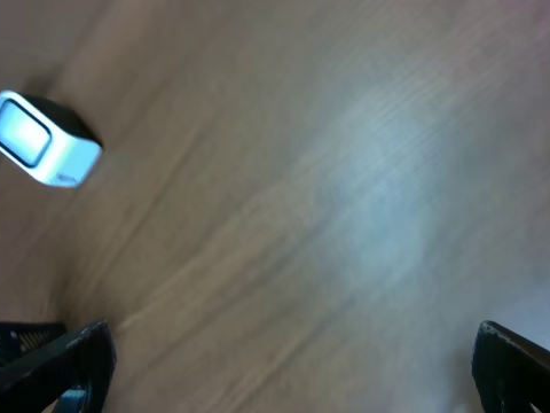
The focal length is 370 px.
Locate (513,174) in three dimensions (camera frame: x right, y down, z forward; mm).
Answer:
(228, -30, 342)

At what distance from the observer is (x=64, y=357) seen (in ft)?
0.256

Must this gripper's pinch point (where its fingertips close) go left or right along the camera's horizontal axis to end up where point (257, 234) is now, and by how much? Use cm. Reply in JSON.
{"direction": "left", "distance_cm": 2.5}

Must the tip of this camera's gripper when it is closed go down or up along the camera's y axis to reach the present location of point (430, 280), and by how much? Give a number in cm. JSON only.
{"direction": "down", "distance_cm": 4.3}

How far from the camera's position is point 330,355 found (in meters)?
0.431

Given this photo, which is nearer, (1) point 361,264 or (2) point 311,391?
(1) point 361,264

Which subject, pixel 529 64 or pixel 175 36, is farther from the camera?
pixel 175 36

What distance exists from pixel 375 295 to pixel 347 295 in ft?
0.102

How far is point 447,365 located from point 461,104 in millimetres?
266

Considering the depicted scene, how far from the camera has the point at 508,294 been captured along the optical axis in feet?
1.148

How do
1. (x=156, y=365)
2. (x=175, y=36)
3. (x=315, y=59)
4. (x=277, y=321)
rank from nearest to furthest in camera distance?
(x=315, y=59) → (x=277, y=321) → (x=175, y=36) → (x=156, y=365)

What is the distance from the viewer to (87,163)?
56.6cm

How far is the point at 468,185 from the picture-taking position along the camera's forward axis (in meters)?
0.360

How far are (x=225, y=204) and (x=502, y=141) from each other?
31.8 cm

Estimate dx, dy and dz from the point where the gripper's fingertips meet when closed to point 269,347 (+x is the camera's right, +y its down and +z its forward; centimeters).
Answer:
(-1.0, 14.1, 36.9)

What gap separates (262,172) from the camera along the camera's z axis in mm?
455

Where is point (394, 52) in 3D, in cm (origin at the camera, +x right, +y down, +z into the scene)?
(12.6, -16.2, 38.3)

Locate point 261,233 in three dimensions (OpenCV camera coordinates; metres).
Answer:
(-0.015, 0.033, 0.460)

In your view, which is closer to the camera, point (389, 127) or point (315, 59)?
point (389, 127)

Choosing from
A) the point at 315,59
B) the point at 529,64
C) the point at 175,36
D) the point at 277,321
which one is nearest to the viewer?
the point at 529,64

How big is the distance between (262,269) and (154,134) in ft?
0.792

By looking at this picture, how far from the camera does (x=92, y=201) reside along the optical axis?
1.905ft

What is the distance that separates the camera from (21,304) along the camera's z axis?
669 millimetres

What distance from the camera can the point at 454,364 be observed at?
37.4 cm

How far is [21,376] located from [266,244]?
39.3cm

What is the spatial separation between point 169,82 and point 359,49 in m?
0.259

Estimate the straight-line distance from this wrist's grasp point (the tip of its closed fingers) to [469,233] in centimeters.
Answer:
32.8
